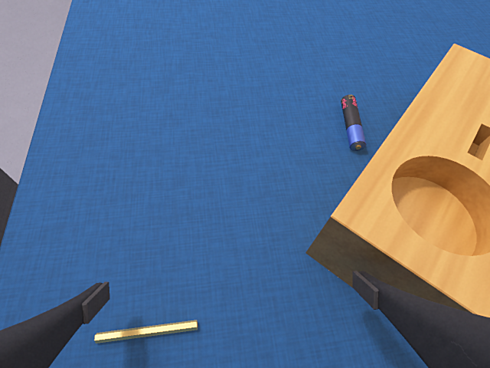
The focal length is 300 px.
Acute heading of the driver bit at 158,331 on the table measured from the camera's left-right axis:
7°
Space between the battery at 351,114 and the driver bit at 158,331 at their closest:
0.141 meters
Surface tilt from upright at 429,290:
0°
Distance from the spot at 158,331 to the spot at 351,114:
0.176 meters
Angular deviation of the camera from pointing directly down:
32°
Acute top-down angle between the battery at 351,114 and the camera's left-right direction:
88°
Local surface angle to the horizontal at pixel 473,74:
0°
